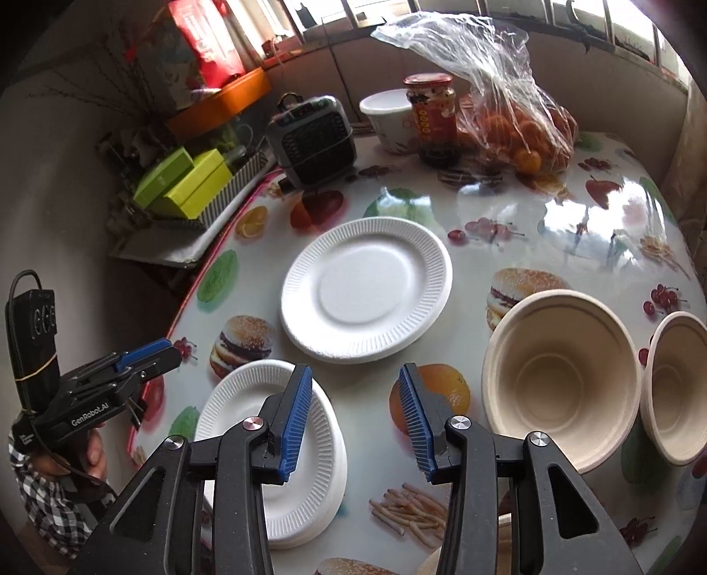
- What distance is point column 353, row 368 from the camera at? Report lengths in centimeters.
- around 23.5 centimeters
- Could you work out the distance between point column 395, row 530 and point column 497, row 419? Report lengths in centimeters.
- around 11.9 centimeters
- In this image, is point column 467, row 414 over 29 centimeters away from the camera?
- no
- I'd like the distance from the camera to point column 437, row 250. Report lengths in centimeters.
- around 25.2 centimeters
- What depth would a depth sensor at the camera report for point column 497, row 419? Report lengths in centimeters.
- around 13.6 centimeters
